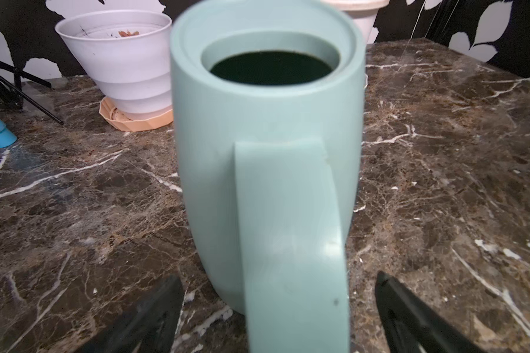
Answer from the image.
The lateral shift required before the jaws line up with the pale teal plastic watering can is 0.1 in left.
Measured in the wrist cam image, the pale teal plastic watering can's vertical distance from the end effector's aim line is 2.6 in up.
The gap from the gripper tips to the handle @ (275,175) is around 2.4 in.
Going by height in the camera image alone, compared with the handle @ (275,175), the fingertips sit lower.
